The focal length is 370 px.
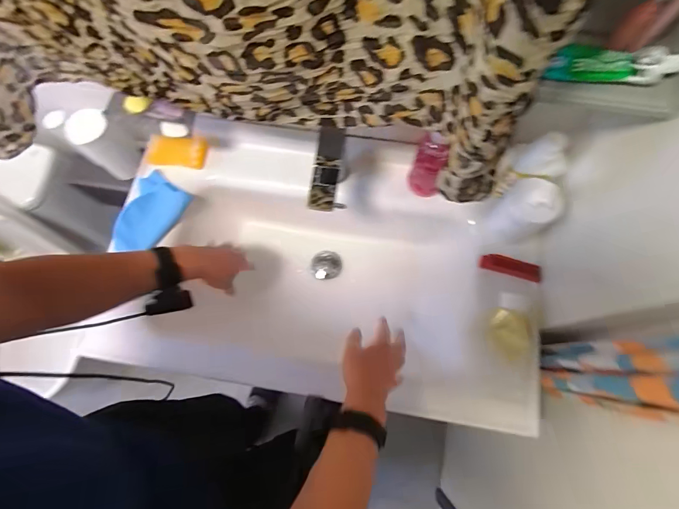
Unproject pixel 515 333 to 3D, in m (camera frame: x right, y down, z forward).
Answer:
(0.294, 0.132, 0.621)

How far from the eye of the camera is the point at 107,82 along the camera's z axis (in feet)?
1.72

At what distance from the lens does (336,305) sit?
0.82 meters

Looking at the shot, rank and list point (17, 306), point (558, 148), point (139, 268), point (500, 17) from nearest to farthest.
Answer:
1. point (500, 17)
2. point (17, 306)
3. point (139, 268)
4. point (558, 148)

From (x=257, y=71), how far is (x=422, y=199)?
0.41 meters

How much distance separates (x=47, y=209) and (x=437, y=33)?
1.02 meters

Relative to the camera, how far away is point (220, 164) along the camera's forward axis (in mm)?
787

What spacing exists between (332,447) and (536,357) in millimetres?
380

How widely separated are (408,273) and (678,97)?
19.57 inches

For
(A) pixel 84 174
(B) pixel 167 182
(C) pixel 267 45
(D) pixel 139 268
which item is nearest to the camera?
(C) pixel 267 45

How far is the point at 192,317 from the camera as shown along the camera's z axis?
0.73 meters

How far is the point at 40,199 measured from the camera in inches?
36.85

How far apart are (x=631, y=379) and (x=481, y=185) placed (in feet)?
0.99

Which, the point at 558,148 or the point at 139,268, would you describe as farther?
the point at 558,148

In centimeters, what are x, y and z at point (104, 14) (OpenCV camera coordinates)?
(-25.6, -26.1, 40.7)

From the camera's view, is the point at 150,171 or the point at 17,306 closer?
the point at 17,306

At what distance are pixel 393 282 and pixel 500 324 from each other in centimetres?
24.3

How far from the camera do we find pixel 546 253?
0.68 meters

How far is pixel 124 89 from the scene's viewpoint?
0.53 metres

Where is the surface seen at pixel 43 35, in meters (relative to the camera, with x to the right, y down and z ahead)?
(-0.364, -0.270, 0.459)

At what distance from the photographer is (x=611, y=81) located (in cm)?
40.9

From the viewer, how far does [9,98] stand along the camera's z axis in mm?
491

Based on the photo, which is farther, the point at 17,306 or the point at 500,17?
the point at 17,306
